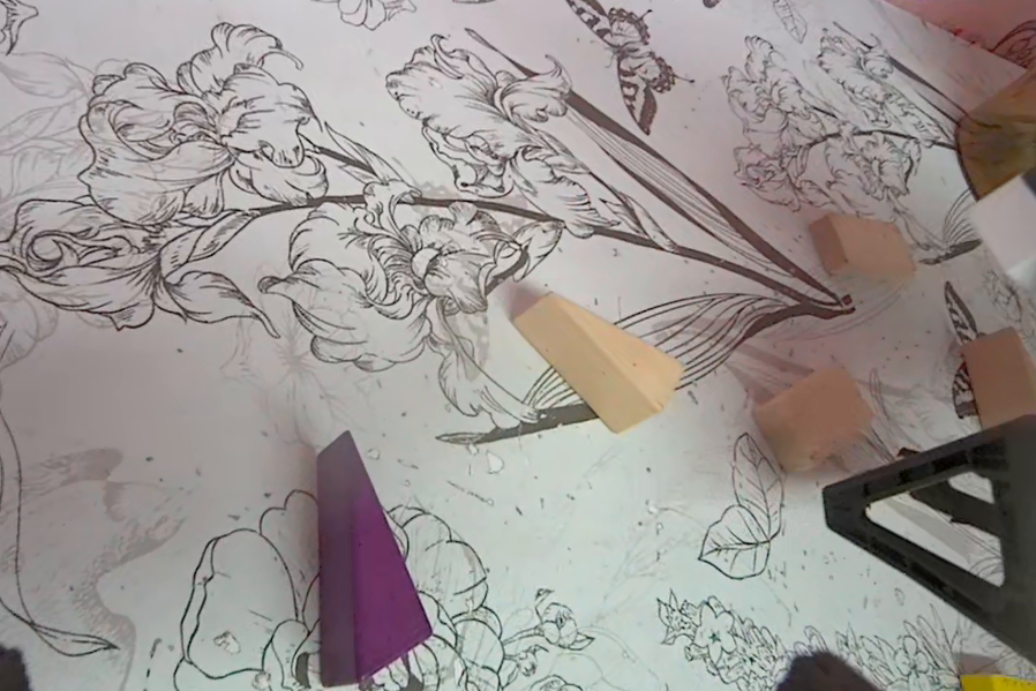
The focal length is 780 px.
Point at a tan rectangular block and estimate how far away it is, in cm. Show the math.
Location: (603, 362)
Edge pixels: (550, 295), (658, 411)
Apparent size = sqrt((658 - 550)^2 + (411 - 295)^2) = 158 px
True size: about 5.7 cm
Depth = focal length * true size / apparent size = 780 * 5.7 / 158 = 28.1 cm
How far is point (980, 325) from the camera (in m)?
0.473
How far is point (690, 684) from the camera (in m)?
0.280
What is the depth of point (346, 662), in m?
0.215
